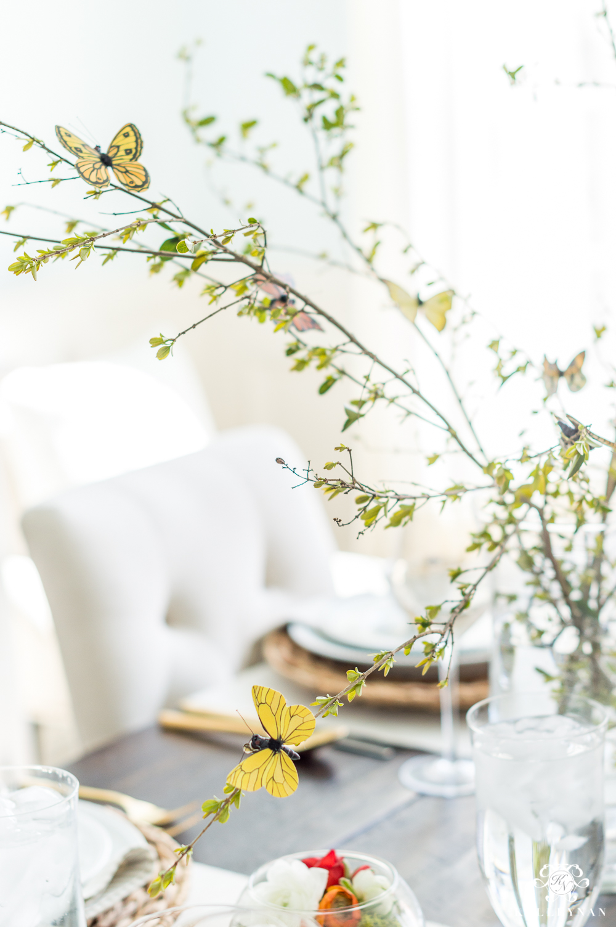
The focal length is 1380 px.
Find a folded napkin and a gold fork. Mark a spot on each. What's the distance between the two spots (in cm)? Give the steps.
Folded napkin: at (111, 857), depth ≈ 122.9 cm
Gold fork: at (135, 805), depth ≈ 140.2 cm
Offset across the image ≈ 0.2 cm
Depth offset = 140.2 - 122.9 = 17.3 cm
Straight-line distance = √(offset across the image² + depth offset²) = √(0.2² + 17.3²) = 17.3 cm
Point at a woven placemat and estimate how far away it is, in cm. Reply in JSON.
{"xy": [374, 691], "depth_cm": 160.9}
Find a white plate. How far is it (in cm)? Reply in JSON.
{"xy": [362, 654], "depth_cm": 169.1}
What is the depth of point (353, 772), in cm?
148.9
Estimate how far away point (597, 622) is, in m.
1.25
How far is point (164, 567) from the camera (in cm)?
198.6
